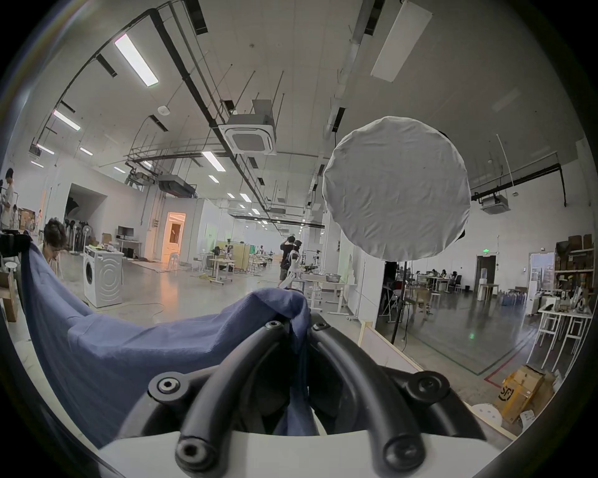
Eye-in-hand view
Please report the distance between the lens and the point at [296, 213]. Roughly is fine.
8.3 metres
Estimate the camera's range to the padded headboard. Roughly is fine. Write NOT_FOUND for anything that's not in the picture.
NOT_FOUND
